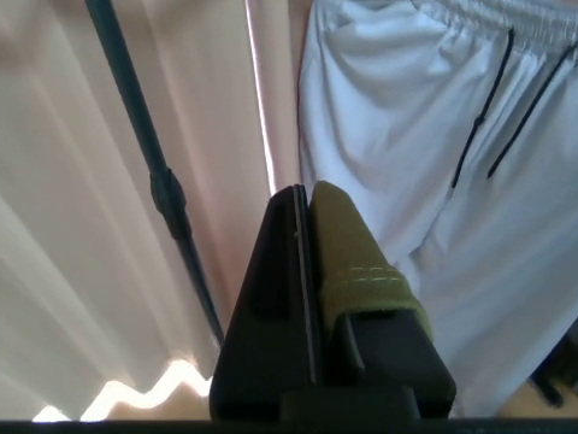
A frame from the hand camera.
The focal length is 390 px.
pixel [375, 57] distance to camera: 0.50 m
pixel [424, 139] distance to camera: 0.52 m
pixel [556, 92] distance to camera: 0.38 m
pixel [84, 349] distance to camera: 0.96 m
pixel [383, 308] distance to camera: 0.08 m
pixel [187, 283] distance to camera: 0.84 m
